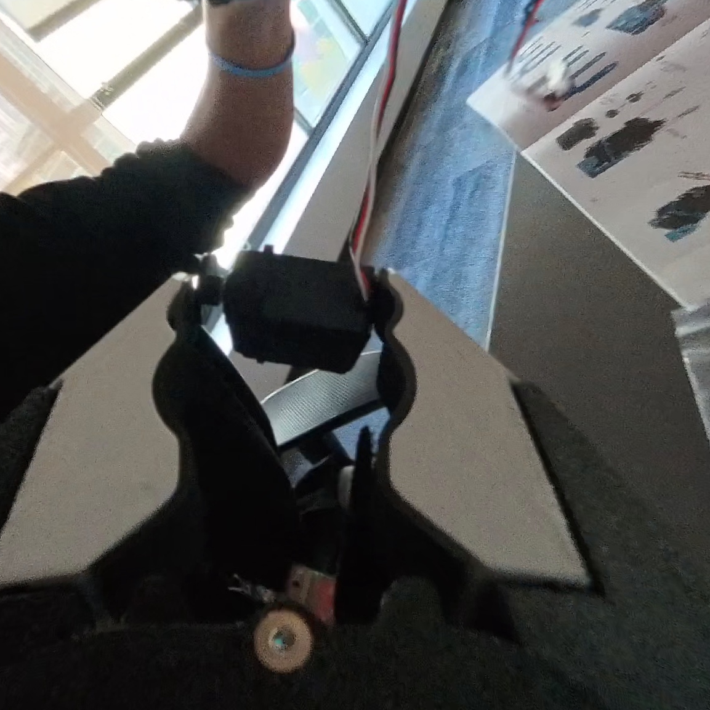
As seen in the photo, which lies farther from the camera: pixel (691, 408) or pixel (281, 149)?
[A] pixel (281, 149) [B] pixel (691, 408)
A
Checking: how far is pixel (12, 20) from my camera right now?
[A] 77 centimetres [B] 147 centimetres
B
pixel (383, 222) or pixel (697, 294) nearer to camera
[A] pixel (697, 294) [B] pixel (383, 222)
A
